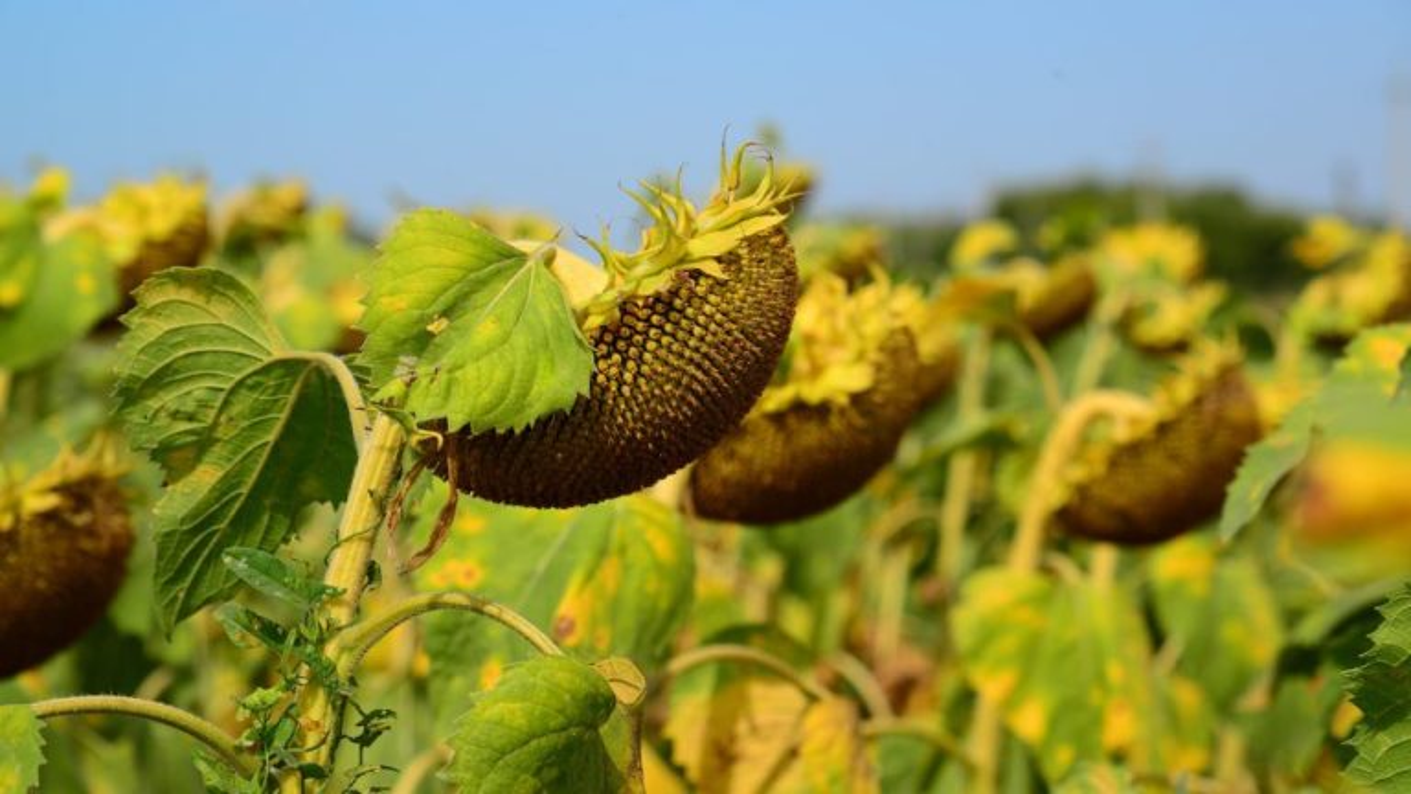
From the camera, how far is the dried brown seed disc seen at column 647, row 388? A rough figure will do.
1.3 metres
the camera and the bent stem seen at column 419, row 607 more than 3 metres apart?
no
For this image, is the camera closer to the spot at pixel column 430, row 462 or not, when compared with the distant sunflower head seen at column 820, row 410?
yes
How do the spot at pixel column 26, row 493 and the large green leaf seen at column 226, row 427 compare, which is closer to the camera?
the large green leaf seen at column 226, row 427
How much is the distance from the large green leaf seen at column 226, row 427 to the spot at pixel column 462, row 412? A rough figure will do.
0.2 metres
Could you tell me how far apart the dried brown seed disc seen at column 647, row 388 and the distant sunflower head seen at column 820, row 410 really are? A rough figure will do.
0.4 metres
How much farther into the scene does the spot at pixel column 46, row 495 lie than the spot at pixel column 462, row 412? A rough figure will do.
0.4 metres
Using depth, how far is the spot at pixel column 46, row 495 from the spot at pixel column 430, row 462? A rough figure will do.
0.5 metres
